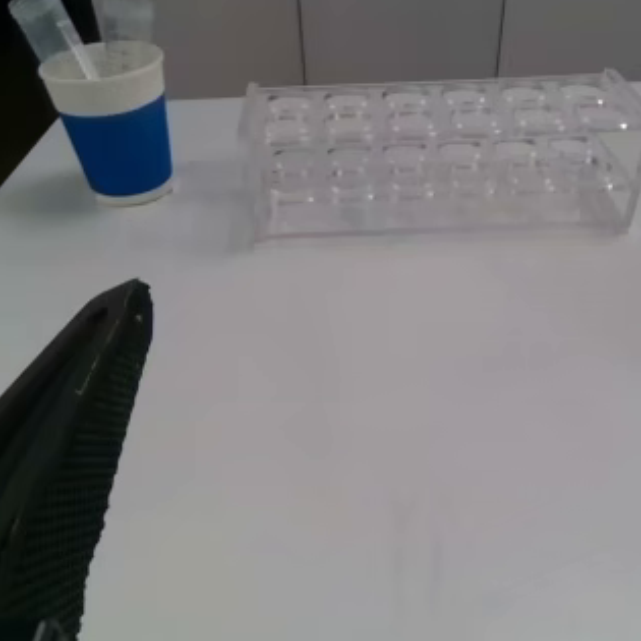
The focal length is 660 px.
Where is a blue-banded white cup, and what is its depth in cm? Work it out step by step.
Location: (110, 106)
Edge pixels: (99, 46), (113, 204)
Apparent span = sqrt((113 - 99)^2 + (204 - 46)^2) = 159 px
Real span ≈ 10.5 cm
Depth = focal length * real span / apparent span = 660 * 10.5 / 159 = 43.6 cm
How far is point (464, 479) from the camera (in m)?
0.276
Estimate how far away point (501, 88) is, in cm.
41.6
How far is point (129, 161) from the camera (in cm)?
43.4
